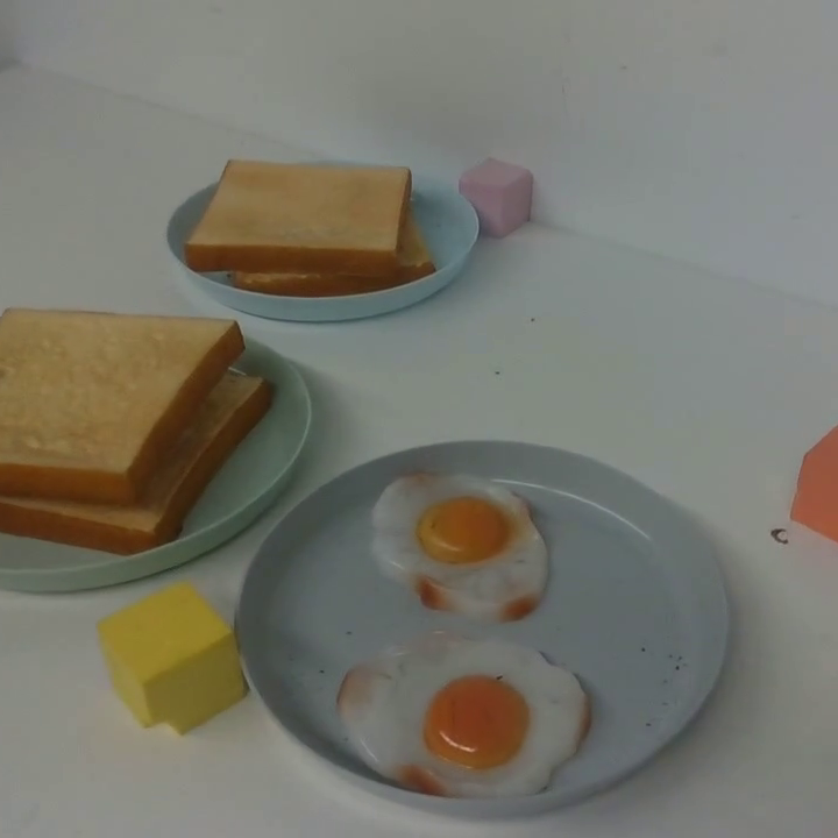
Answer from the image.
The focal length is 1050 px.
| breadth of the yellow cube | 4.6 cm |
